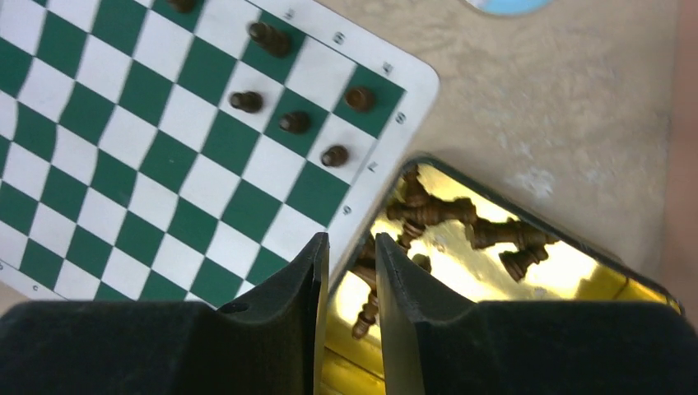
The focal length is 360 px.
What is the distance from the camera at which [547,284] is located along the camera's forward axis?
0.247 metres

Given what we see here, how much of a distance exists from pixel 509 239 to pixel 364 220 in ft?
0.320

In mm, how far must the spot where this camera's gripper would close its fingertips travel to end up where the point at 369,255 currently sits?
101

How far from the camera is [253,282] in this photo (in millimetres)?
283

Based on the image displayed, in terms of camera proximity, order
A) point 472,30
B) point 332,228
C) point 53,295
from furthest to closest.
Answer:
1. point 53,295
2. point 332,228
3. point 472,30

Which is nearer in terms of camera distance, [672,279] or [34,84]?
[672,279]

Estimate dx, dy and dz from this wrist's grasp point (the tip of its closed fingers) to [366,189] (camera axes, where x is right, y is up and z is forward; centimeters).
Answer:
(0.9, 2.5, 10.3)

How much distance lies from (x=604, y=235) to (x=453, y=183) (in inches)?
4.18

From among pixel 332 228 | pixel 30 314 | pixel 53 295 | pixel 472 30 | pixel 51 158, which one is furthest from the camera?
pixel 53 295

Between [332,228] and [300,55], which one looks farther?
[332,228]

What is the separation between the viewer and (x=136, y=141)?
10.69 inches

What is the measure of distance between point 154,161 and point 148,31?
0.093 m

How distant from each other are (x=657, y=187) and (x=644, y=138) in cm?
3.3

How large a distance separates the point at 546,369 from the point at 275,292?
0.212 feet

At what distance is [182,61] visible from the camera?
0.253m

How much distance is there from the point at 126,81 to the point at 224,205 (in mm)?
116

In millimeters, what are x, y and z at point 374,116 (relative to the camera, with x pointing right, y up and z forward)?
(12, 59, 241)

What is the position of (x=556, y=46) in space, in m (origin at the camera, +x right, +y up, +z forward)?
(0.123, 0.096, 0.217)

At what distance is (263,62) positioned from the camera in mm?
245

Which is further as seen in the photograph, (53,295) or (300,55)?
(53,295)

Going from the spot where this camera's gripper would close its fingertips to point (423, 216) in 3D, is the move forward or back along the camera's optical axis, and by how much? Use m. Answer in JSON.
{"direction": "forward", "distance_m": 0.082}

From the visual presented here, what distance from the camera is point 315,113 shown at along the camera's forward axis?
24.7cm

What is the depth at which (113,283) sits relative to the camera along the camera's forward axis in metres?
0.304

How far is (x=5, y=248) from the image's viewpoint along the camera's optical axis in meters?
0.314

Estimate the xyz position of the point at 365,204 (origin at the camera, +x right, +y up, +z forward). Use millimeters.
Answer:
(7, -1, 255)

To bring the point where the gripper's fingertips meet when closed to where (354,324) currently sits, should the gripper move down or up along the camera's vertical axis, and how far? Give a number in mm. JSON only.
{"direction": "down", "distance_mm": 78}

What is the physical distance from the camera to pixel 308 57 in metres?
0.240
